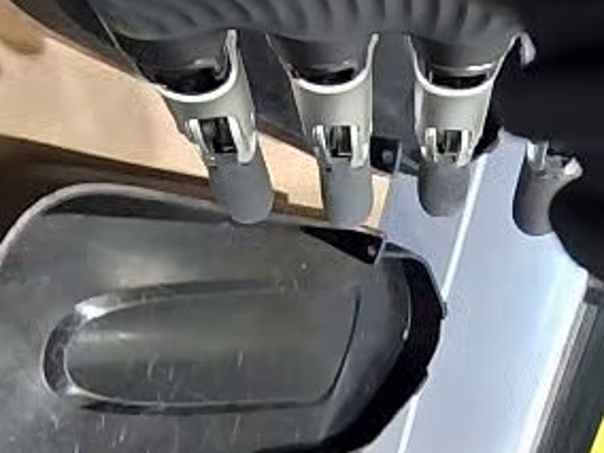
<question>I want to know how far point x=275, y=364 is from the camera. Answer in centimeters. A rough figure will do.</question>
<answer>Around 37cm</answer>
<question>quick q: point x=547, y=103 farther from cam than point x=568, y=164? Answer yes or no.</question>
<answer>No</answer>
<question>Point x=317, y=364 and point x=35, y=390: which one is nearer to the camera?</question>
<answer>Point x=35, y=390</answer>
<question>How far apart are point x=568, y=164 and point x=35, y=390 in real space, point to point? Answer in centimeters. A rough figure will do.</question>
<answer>Around 22cm</answer>
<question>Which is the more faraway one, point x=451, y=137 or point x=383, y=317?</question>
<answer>Point x=383, y=317</answer>
